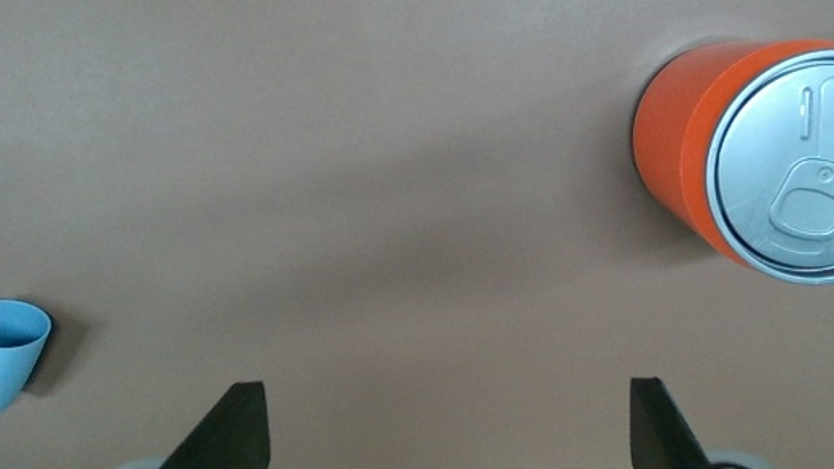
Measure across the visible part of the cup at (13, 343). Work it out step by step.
Real span ≈ 10.7 cm
Opposite edges: (13, 300), (13, 399)
Apparent span = 399 - 300 = 99 px
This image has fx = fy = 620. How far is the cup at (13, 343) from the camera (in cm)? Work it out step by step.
Depth = focal length · real span / apparent span = 620 · 10.7 / 99 = 67.0 cm
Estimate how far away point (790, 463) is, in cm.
68.9
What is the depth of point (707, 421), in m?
0.683
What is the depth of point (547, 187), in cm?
63.8
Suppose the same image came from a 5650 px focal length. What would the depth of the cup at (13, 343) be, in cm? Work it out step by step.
Depth = focal length · real span / apparent span = 5650 · 10.7 / 99 = 610.7 cm
